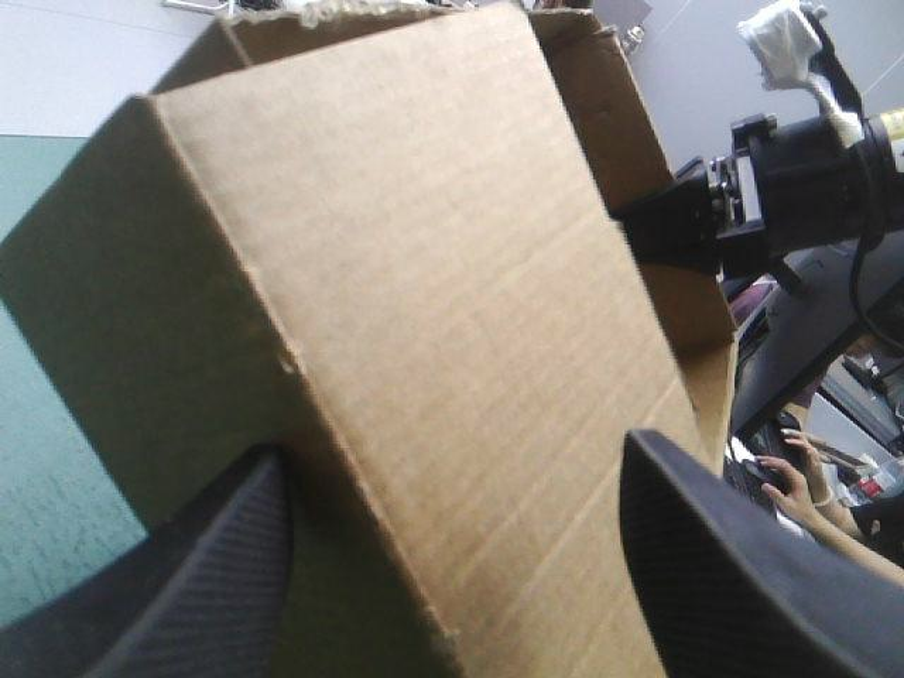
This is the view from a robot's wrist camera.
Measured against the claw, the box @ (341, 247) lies left.
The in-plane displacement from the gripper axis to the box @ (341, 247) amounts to 2 centimetres left and 4 centimetres up.
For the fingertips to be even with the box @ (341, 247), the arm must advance 2 centimetres.
